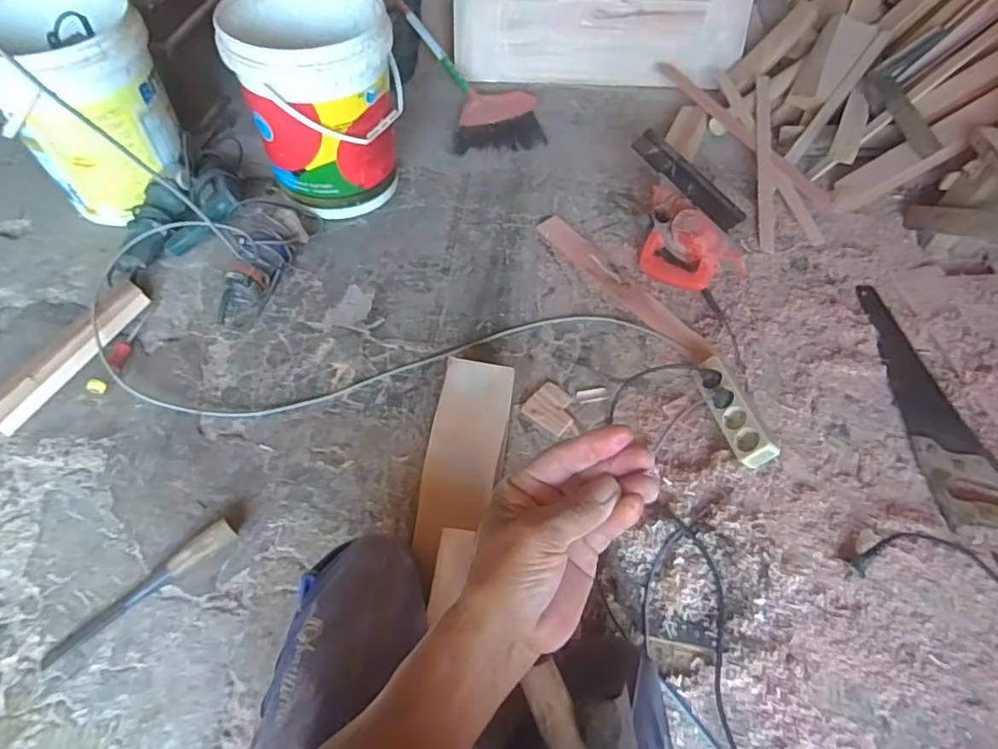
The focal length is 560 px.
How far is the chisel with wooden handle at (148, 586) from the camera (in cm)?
79.0
